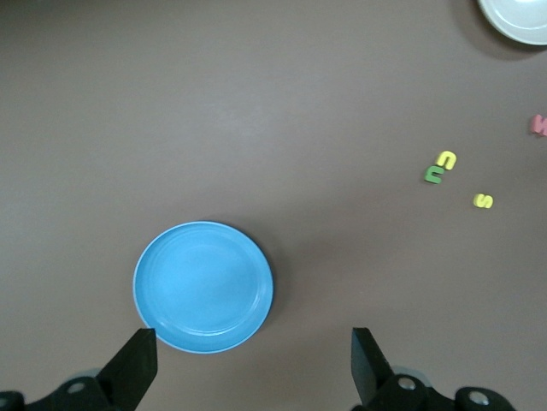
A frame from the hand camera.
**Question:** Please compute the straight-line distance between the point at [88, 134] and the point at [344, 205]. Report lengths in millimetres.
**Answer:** 378 mm

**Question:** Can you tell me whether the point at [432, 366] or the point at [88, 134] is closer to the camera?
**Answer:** the point at [88, 134]

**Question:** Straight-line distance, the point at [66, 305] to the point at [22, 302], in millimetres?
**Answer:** 63 mm

